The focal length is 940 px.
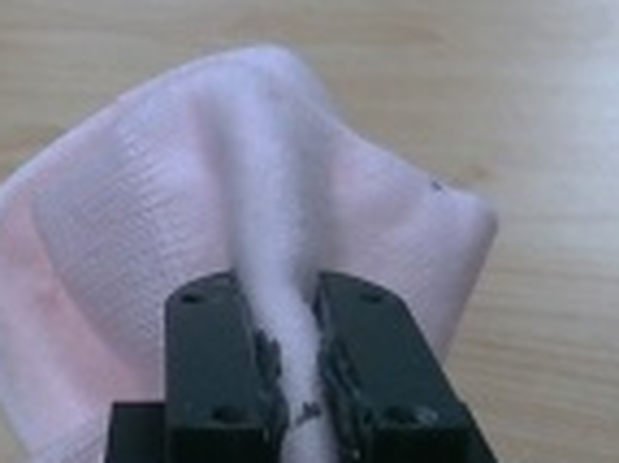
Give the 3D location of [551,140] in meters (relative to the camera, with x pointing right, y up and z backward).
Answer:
(0.060, 0.023, -0.250)

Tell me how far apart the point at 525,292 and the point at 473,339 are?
0.058 feet

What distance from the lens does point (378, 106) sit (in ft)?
0.872

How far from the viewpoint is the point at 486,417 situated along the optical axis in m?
0.190

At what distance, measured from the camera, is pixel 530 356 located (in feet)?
0.658

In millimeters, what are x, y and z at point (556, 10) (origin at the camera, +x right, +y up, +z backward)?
(71, 64, -291)

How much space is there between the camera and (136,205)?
9.9cm

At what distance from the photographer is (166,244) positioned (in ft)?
0.316

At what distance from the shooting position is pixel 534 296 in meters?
0.212

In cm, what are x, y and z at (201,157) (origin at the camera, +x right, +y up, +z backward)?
(-1.2, 0.8, -10.3)

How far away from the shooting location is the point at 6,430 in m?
0.195

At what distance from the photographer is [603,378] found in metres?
0.195

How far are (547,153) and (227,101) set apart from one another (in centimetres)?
15.4

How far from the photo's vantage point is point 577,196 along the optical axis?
0.233 meters

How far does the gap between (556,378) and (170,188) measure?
0.121m
